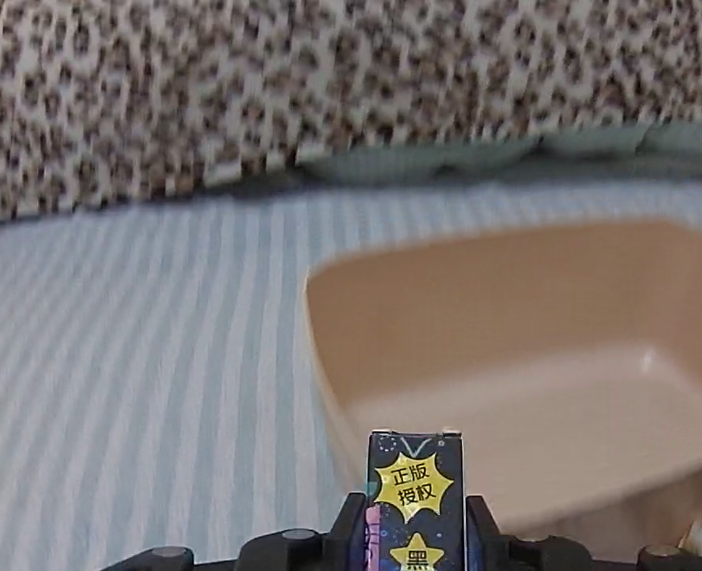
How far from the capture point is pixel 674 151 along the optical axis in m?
0.729

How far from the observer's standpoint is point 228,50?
1.868ft

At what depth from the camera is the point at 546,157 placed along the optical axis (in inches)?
30.16

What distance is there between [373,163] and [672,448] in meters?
0.445

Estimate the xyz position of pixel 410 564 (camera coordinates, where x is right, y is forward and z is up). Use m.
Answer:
(0.011, 0.114, -0.057)

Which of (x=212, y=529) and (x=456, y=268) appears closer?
(x=212, y=529)

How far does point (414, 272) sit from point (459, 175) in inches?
15.16

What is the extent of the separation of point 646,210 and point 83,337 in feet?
1.947

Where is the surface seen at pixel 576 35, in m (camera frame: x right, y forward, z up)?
(0.239, 0.593, 0.284)

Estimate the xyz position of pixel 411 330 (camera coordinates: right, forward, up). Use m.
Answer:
(0.038, 0.379, -0.028)

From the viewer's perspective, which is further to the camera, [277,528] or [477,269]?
[477,269]

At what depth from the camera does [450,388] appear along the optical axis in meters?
0.401

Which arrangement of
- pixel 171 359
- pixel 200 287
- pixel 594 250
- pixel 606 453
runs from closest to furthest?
pixel 606 453 → pixel 594 250 → pixel 171 359 → pixel 200 287

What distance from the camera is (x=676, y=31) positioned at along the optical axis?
595 millimetres

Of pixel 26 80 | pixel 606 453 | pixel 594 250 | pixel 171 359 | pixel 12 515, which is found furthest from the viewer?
pixel 26 80

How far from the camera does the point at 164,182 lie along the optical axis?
628 millimetres

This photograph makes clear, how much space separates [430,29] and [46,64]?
1.372 ft

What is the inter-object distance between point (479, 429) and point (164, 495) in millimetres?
203

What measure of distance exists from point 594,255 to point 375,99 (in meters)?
0.314

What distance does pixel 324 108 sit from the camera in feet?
2.007

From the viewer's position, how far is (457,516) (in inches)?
4.71

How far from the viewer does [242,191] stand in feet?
2.137

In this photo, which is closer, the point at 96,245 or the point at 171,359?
the point at 171,359
